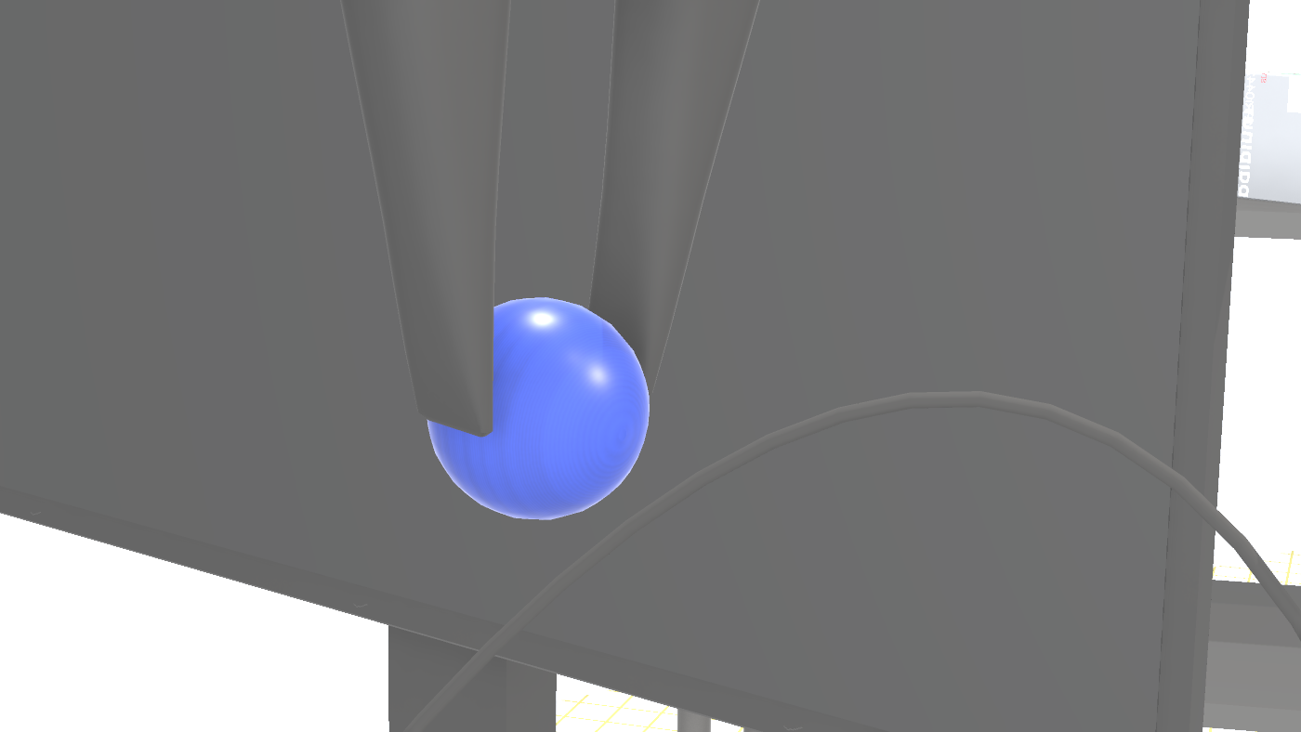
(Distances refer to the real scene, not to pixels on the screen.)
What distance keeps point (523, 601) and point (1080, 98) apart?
255mm

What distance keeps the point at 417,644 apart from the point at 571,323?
39.7 centimetres

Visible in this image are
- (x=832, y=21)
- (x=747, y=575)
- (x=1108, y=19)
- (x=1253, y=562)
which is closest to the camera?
(x=1253, y=562)

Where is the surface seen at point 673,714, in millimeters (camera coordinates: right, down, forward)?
(29, 450, 2956)

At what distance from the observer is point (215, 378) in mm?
809

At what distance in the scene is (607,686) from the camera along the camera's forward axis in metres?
0.712

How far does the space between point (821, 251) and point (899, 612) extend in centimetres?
10.3

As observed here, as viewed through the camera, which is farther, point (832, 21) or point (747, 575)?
point (747, 575)

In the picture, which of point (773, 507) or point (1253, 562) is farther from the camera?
point (773, 507)

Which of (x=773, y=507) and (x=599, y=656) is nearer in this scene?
(x=773, y=507)

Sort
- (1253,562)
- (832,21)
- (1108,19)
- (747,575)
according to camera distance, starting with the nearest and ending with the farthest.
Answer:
(1253,562), (1108,19), (832,21), (747,575)

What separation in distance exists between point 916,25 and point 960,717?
0.189 metres

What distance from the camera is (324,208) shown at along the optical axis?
761 millimetres

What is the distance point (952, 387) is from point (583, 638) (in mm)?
163

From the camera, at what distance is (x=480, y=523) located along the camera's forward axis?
28.98 inches

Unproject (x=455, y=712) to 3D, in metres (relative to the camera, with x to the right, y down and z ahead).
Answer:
(-0.065, 0.116, 0.771)

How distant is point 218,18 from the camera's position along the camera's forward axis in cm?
78.0

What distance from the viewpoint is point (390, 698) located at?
31.10 inches

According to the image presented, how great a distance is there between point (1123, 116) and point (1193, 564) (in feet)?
0.374

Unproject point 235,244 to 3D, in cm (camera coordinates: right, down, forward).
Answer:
(-14.3, -4.2, 79.2)

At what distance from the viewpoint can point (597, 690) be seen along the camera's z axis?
9.956 feet

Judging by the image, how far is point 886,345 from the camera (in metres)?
0.627

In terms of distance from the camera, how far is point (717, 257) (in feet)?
2.164
